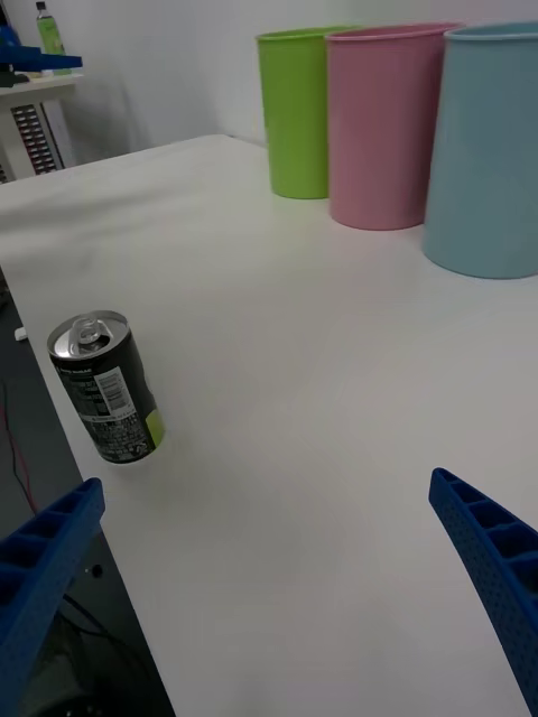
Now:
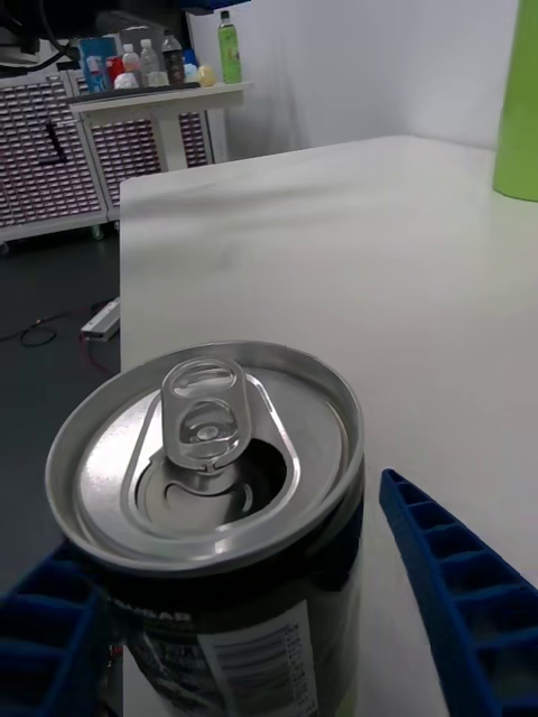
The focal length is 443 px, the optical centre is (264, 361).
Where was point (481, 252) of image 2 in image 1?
[251, 239]
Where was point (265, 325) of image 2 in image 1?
[118, 304]
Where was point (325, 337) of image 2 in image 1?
[154, 306]
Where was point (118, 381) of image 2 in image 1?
[58, 328]
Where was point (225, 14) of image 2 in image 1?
[41, 5]
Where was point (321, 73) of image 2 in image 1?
[145, 71]
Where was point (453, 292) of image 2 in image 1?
[228, 269]
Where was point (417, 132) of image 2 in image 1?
[229, 131]
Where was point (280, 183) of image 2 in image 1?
[121, 190]
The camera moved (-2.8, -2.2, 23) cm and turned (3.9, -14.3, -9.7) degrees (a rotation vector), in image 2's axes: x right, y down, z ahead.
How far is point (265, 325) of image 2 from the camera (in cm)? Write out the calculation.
Match in image 1: (118, 304)
Lens distortion: small
With the camera's turn undone = (118, 304) rotated by (-3.9, 14.3, 9.7) degrees = (242, 323)
Disparity in x = 242 - 265 = -23 px
Pixels from centre = 242 - 264 = -22 px
Depth = (focal length * move right - pixels from centre * move ahead) / disparity = (443 * (-2.8) - (-22) * 23) / (-23) = (-1240.4 - (-506)) / (-23) = -734.4 / (-23) = 31.9 cm
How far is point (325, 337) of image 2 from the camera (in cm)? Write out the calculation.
Match in image 1: (154, 306)
Lens distortion: small
With the camera's turn undone = (154, 306) rotated by (-3.9, 14.3, 9.7) degrees = (275, 330)
Disparity in x = 275 - 325 = -50 px
Pixels from centre = 275 - 264 = 11 px
Depth = (focal length * move right - pixels from centre * move ahead) / disparity = (443 * (-2.8) - 11 * 23) / (-50) = (-1240.4 - 253) / (-50) = -1493.4 / (-50) = 29.9 cm
